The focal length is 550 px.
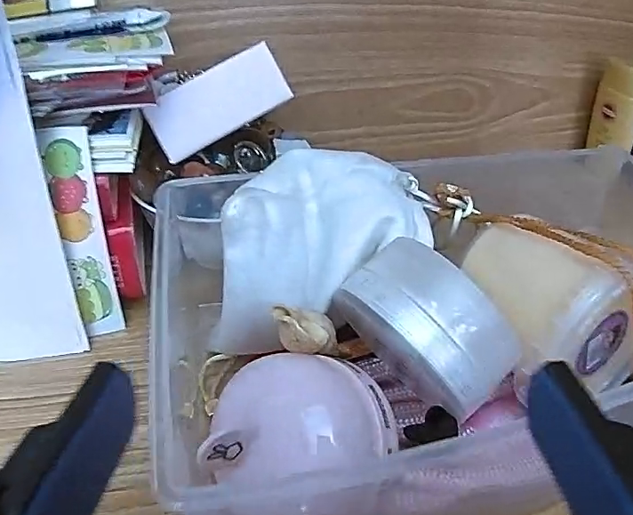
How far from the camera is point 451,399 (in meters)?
0.16

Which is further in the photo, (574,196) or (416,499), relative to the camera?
(574,196)

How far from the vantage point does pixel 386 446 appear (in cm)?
16.2

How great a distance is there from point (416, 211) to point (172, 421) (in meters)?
0.12

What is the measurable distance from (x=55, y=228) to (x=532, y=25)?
1.161ft

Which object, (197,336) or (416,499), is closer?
(416,499)

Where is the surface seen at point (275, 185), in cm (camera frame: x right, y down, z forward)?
(-1.4, -2.5, 18.6)

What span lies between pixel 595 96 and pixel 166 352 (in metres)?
0.42

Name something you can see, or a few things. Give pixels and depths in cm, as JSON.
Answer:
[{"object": "silver tin", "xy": [427, 327], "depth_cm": 16.0}, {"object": "pink round case", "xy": [298, 430], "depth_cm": 15.4}, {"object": "white cloth", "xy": [307, 216], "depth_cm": 18.9}]

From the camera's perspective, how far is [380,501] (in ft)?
0.48

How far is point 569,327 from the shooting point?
0.16 metres

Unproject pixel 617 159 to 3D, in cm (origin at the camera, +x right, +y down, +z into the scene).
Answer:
(17.5, -5.5, 28.0)

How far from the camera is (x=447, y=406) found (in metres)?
0.17

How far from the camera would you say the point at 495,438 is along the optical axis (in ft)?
0.44

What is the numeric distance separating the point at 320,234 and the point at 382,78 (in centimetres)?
20.9

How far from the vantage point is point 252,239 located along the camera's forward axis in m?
0.18

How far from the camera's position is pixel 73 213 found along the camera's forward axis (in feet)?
0.75

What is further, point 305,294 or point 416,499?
point 305,294
